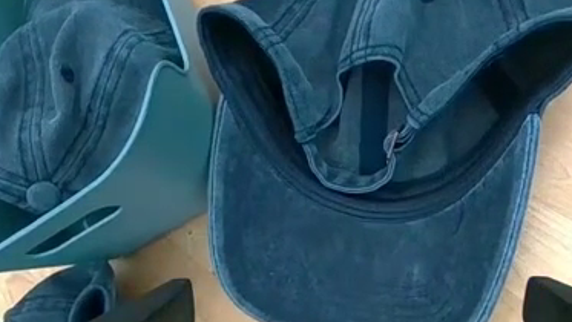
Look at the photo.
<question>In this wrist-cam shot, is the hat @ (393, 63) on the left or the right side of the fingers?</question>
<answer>right</answer>
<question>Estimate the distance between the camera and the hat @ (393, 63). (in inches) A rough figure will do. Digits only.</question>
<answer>11</answer>
